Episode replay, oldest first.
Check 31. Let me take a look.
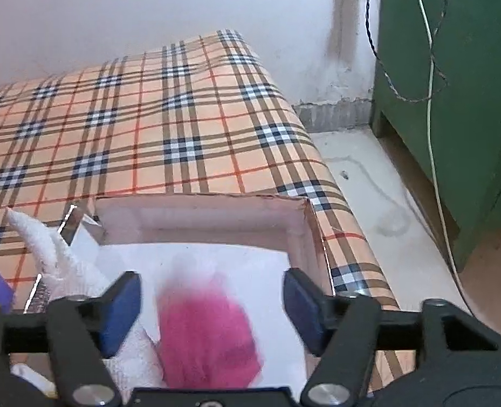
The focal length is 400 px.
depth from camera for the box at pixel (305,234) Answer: About 29.2 cm.
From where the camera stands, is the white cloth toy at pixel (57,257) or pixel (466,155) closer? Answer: Should be the white cloth toy at pixel (57,257).
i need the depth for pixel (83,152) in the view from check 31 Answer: Pixel (83,152) in the view from check 31 sits about 41.0 cm away.
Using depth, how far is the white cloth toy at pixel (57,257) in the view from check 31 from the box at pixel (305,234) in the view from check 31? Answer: Around 17.1 cm.
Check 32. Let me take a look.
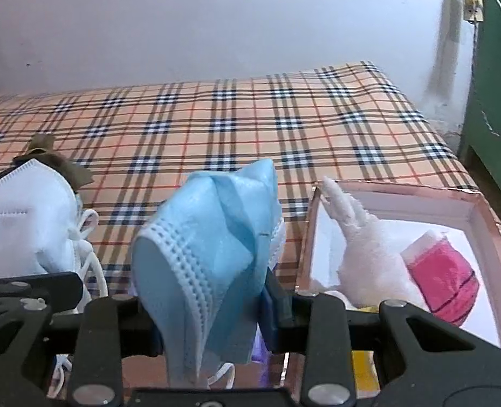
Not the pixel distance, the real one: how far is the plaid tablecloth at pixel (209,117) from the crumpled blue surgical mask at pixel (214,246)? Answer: Just about 53.1 cm.
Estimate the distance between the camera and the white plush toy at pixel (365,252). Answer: About 29.9 cm.
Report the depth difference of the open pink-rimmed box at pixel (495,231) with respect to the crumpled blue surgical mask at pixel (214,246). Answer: About 24.7 cm further away.
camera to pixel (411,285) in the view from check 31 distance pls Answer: Around 79.7 cm.
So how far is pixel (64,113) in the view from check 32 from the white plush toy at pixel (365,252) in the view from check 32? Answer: ~57.9 cm
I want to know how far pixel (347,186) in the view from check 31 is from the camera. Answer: It's 103.2 cm away.
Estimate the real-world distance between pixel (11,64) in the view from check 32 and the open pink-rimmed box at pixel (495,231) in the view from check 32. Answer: About 137.1 cm apart.
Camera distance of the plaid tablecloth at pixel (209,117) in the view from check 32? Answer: The depth is 60.6 cm.
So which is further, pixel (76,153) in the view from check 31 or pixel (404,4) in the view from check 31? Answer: Pixel (404,4) in the view from check 31 is deeper.
